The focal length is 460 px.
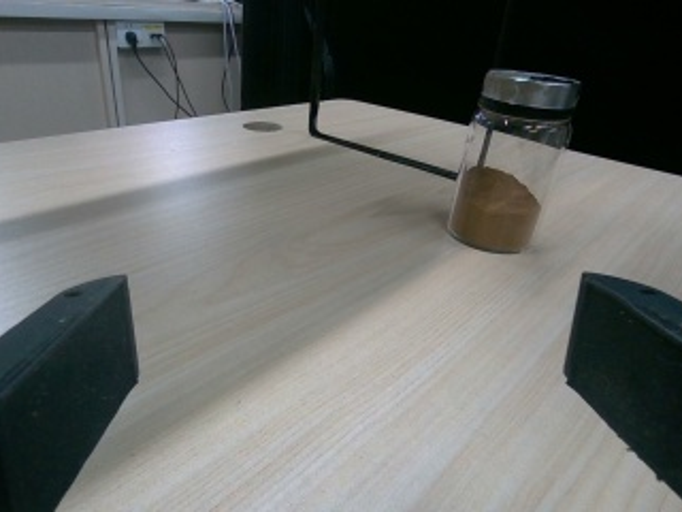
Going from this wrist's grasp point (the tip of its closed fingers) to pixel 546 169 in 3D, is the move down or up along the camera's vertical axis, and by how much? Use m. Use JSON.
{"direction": "up", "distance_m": 0.060}

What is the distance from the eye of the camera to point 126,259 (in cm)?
25.9

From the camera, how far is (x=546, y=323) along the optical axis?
0.808ft

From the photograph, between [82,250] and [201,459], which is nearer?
[201,459]

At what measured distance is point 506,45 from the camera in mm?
400

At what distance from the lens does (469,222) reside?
312 mm

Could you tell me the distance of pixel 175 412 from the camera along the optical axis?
16.8 cm

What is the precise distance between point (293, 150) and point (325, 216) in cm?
17.1

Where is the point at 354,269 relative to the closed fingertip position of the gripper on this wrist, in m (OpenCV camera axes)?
(0.005, 0.001, 0.160)

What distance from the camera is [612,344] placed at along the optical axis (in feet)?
0.268

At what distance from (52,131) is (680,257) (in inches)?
66.49

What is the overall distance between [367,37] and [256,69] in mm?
421

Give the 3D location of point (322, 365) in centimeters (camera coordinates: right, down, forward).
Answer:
(-0.8, 4.7, 19.9)

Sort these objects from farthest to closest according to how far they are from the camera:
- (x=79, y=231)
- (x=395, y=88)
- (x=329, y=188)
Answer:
(x=395, y=88) > (x=329, y=188) > (x=79, y=231)

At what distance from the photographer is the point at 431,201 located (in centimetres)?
38.5

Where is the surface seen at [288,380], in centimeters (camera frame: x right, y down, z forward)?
(-2.2, 5.1, 18.9)

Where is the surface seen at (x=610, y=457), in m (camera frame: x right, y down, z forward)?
(0.098, 0.073, 0.173)

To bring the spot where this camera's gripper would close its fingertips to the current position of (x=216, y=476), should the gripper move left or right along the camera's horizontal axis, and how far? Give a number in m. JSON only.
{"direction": "left", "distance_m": 0.043}

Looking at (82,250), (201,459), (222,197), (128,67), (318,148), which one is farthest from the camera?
(128,67)

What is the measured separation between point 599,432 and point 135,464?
0.560ft

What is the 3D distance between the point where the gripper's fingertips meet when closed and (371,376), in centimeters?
9.4

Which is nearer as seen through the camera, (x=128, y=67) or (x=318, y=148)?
(x=318, y=148)

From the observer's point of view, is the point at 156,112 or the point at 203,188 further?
the point at 156,112

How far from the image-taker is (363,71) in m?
1.353

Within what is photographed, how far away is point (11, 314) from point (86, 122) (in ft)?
5.202

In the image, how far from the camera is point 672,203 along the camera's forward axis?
0.437 meters

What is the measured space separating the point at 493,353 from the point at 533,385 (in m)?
0.023
